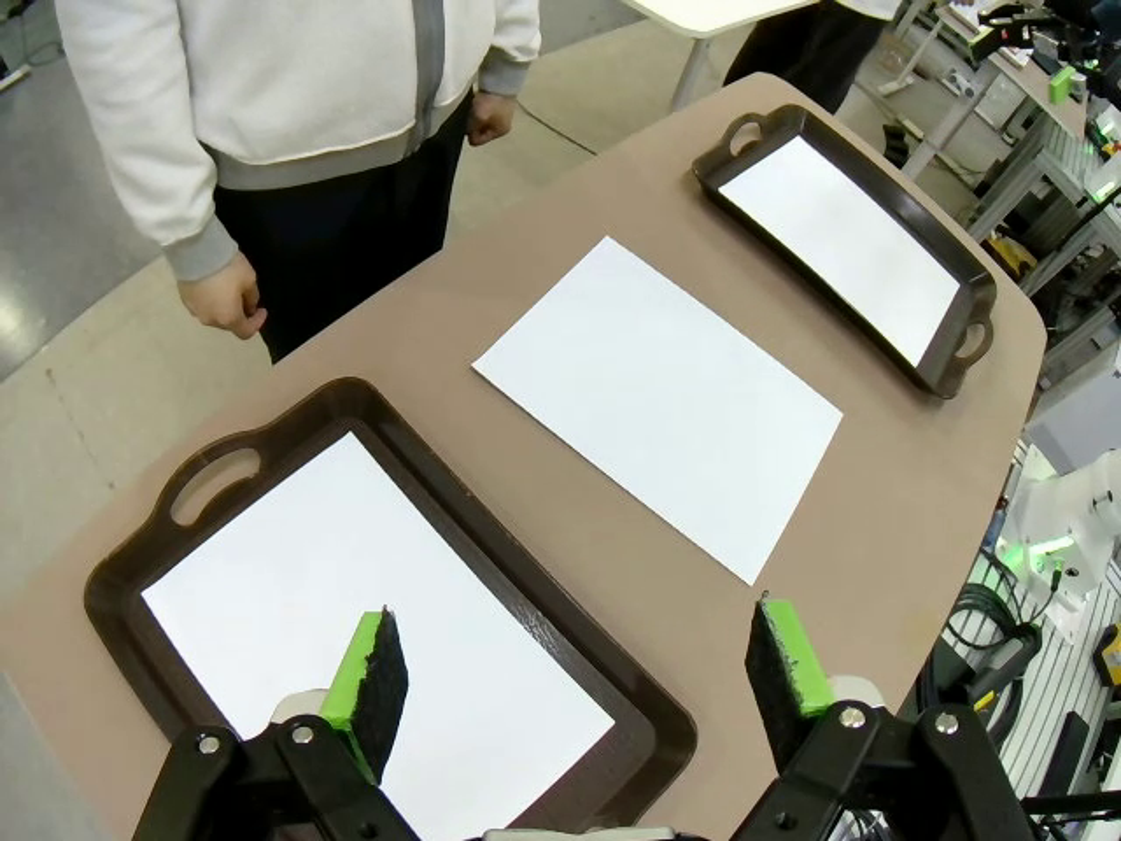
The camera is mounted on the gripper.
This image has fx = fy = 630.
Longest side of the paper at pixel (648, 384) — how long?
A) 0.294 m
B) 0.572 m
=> A
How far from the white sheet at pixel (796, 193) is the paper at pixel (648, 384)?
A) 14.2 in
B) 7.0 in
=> A
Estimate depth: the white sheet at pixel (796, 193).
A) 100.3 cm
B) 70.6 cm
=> B
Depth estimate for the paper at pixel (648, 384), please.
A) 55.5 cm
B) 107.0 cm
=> A
